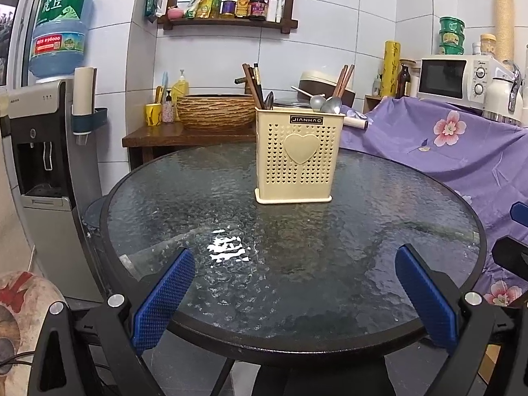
> What's farther from the viewpoint: the round table at <231, 312> or the white microwave at <455, 78>?
the white microwave
> Tell me the width of the cream-yellow perforated plastic utensil holder at <298, 154> in the real world. I need it in metres.
0.133 m
> I'm wondering how far the white microwave at <455, 78> is from the round table at <231, 312>. I need it in metres.
1.202 m
